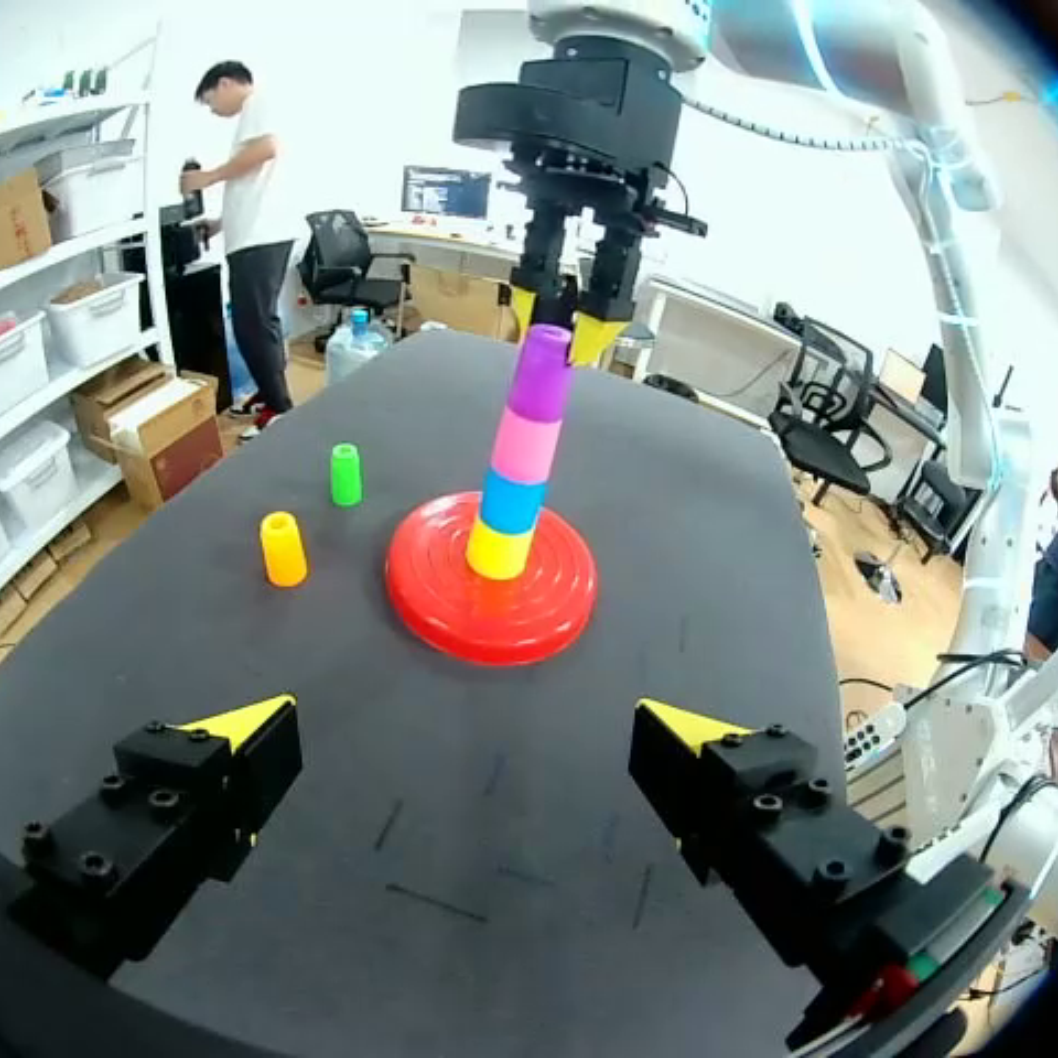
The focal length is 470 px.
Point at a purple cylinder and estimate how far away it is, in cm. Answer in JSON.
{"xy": [541, 391], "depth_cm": 27.0}
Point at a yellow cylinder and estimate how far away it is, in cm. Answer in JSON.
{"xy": [281, 538], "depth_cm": 33.0}
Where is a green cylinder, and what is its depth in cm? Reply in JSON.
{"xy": [344, 457], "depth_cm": 41.7}
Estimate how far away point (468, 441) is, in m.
0.56
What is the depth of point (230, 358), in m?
1.87
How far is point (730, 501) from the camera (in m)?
0.55
